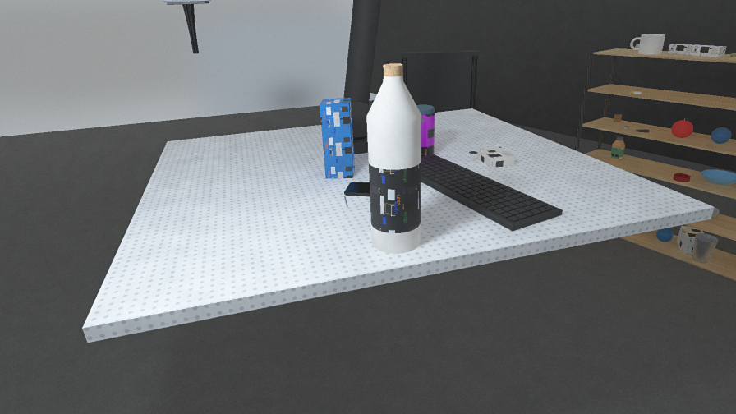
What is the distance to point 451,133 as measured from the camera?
1.474 meters

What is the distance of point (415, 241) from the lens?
2.596ft

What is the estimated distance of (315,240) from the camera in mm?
842

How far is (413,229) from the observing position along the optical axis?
0.777 meters

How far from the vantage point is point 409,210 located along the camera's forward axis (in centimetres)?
75.7

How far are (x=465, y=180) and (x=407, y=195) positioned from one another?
34.1 cm

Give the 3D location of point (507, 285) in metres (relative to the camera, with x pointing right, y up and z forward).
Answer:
(0.587, -0.331, 1.898)

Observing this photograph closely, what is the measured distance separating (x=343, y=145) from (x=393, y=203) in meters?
0.395

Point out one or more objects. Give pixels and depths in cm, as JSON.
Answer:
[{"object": "keyboard", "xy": [485, 194], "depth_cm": 96.4}, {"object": "bottle", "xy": [394, 165], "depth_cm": 71.8}, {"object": "box", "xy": [338, 137], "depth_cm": 109.1}]

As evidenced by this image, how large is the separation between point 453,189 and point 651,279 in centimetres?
138.9

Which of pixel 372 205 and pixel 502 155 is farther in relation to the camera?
pixel 502 155

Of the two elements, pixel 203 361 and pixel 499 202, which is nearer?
pixel 499 202

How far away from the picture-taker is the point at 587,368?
57.48 inches

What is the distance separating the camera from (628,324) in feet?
5.389

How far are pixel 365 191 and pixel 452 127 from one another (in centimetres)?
63.6

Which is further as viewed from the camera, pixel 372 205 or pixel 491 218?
pixel 491 218

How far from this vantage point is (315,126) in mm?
1627

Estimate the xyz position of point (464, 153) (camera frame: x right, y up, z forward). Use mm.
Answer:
(274, 153, 1280)
